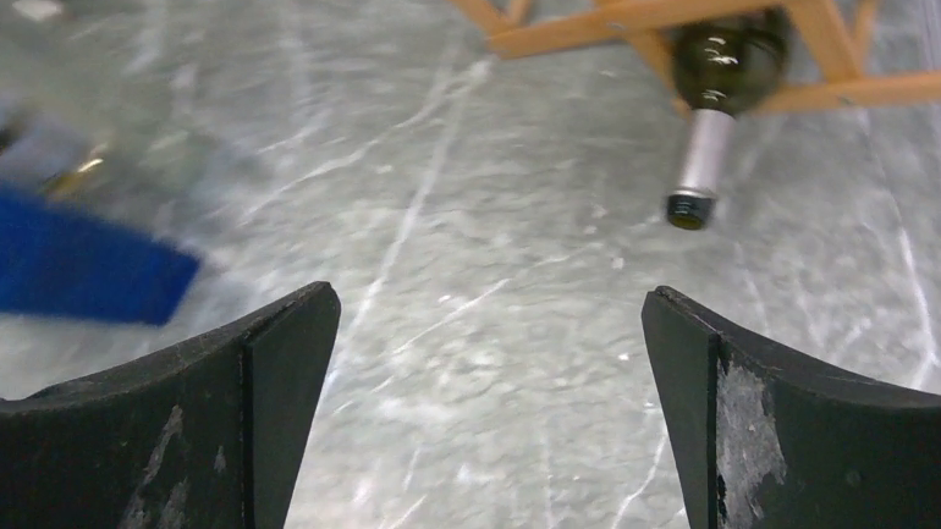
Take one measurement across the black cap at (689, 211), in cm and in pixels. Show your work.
Actual size ~ 2.4 cm
Opposite edges: (667, 208), (709, 215)
Size in the image = sqrt((709 - 667)**2 + (215 - 208)**2) = 43 px
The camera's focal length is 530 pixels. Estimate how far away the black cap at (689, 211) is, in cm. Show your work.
Distance from the camera = focal length * actual size / size in the image = 530 * 2.4 / 43 = 29.6 cm
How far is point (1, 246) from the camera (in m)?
0.240
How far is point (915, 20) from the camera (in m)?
0.446
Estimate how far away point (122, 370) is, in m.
0.086
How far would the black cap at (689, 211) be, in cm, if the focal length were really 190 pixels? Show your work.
Distance from the camera = focal length * actual size / size in the image = 190 * 2.4 / 43 = 10.6 cm
